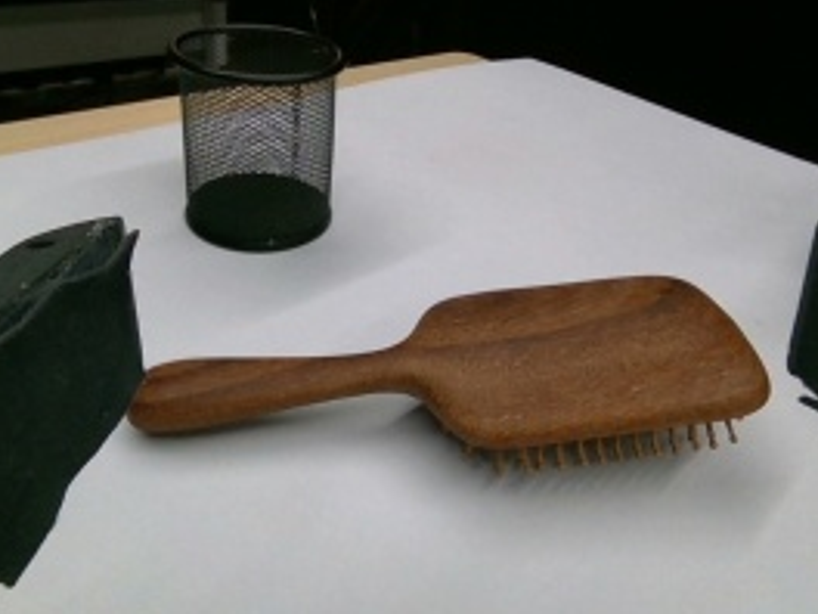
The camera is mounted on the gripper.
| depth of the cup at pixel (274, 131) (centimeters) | 32.5 |
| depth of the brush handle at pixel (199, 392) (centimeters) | 24.0 |
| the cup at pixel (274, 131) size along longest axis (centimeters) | 12.4 |
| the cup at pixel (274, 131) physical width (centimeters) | 7.5 |
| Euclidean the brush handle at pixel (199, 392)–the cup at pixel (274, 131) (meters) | 0.137 |
